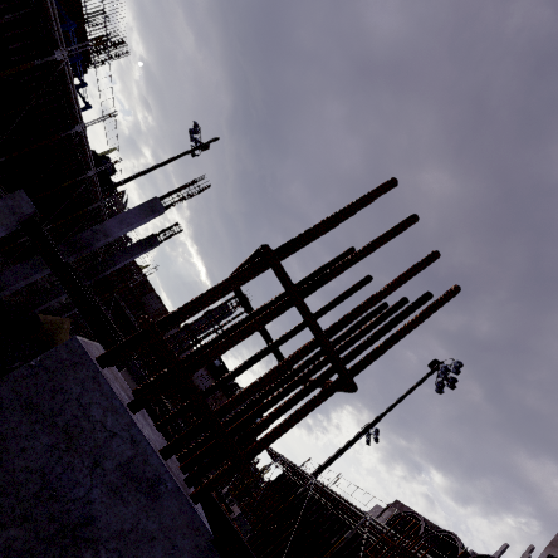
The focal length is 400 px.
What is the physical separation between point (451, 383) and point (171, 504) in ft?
87.8

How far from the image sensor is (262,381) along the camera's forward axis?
1138 millimetres

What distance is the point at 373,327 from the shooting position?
5.33ft

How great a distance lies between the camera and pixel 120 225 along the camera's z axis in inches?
614

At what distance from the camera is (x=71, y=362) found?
0.93 m

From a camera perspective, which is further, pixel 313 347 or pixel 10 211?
pixel 10 211

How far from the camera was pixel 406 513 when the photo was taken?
13979 millimetres

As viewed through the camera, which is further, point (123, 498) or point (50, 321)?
point (50, 321)

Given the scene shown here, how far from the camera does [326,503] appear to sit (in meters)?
16.4

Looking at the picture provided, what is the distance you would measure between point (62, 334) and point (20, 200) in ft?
23.5

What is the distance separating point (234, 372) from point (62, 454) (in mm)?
739

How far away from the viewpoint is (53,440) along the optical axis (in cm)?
89

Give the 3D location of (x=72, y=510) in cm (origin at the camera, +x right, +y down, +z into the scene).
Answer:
(-47, 53, 87)

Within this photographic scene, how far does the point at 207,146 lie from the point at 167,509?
34.5 metres

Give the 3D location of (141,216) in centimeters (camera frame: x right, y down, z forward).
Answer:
(-537, -232, 1594)

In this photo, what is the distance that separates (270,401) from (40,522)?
2.54 feet

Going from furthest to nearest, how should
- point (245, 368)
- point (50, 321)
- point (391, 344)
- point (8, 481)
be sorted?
1. point (50, 321)
2. point (245, 368)
3. point (391, 344)
4. point (8, 481)

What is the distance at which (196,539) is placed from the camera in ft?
3.08

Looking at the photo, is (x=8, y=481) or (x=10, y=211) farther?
(x=10, y=211)

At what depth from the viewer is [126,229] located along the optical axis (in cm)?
1575

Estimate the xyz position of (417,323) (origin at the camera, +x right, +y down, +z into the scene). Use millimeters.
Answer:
(466, 157, 1342)

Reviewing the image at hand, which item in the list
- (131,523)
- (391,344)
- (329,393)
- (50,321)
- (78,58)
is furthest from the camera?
(78,58)

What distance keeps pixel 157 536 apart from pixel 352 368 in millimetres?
699
